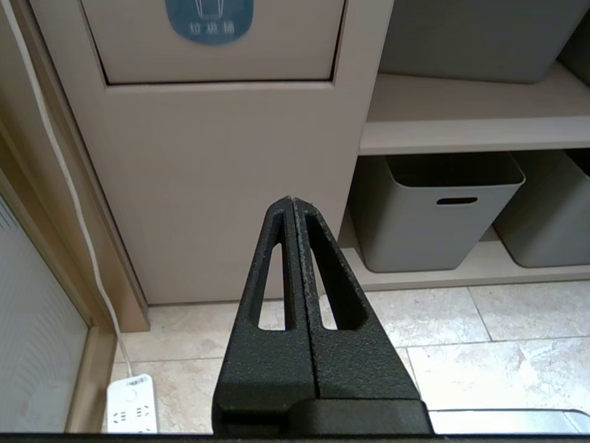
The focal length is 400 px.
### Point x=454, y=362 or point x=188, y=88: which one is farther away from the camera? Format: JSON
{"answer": "point x=454, y=362"}

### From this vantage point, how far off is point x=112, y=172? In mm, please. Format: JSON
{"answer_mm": 610}

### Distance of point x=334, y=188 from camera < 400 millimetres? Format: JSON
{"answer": false}

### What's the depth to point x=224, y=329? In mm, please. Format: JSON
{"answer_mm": 906}

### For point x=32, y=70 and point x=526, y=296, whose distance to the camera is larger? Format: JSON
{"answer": "point x=526, y=296"}

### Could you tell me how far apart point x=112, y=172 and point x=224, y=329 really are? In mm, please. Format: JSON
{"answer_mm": 458}

